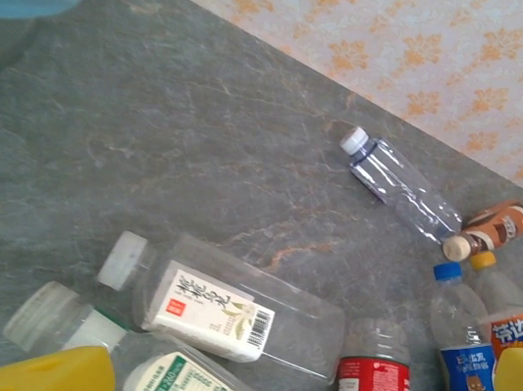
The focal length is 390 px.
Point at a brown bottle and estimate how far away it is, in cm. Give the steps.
Location: (506, 220)
Edges: (477, 214), (494, 248)
Span in pixels = √((494 - 477)² + (248 - 214)²) = 38 px
Actual span ≈ 5.4 cm
Depth = focal length × actual span / span in pixels = 390 × 5.4 / 38 = 55.4 cm
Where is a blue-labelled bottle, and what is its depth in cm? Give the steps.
Location: (456, 309)
Edges: (439, 345), (488, 337)
Span in pixels = √((488 - 439)² + (345 - 337)²) = 50 px
Actual span ≈ 5.7 cm
Depth = focal length × actual span / span in pixels = 390 × 5.7 / 50 = 44.5 cm
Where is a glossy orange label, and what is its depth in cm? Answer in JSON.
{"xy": [522, 329], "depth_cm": 46.5}
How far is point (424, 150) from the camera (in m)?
0.592
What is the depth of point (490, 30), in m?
0.458
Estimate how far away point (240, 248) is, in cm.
35.6
